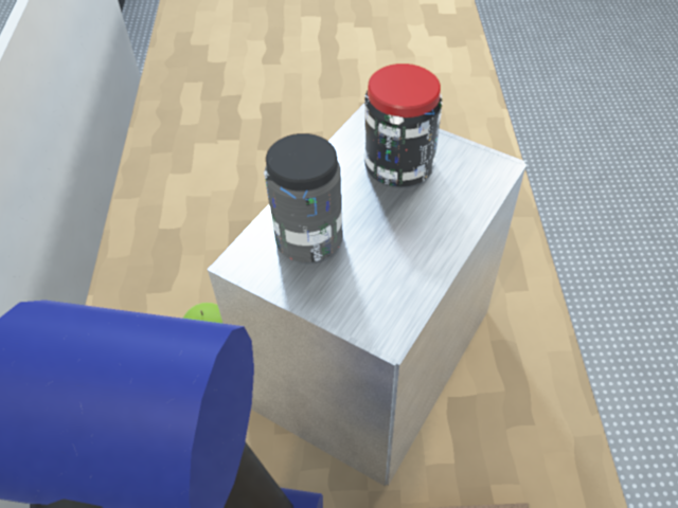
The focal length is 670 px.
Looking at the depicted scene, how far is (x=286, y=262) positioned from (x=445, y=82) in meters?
0.857

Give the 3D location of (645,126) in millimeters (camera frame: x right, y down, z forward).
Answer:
(1251, -521, 2659)

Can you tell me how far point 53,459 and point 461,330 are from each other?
2.210ft

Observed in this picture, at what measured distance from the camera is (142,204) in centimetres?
121.9

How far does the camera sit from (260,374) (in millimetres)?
845

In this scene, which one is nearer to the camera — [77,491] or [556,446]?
[77,491]

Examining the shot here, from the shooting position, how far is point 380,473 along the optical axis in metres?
0.860

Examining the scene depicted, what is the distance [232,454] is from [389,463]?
0.529 meters

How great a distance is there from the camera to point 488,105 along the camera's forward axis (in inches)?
54.29

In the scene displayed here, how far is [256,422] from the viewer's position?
0.949 metres

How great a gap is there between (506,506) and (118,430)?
676 mm

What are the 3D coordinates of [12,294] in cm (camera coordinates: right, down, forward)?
(-57.0, 7.1, 121.0)

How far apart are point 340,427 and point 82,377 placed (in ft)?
1.879

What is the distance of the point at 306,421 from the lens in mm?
874

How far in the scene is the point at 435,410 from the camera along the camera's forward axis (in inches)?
37.47

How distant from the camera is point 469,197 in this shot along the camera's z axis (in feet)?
2.535

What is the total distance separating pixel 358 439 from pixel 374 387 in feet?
0.506

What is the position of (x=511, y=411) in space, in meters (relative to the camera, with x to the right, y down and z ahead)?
(0.247, 0.226, 0.947)

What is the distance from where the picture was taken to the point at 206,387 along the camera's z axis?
11.00 inches
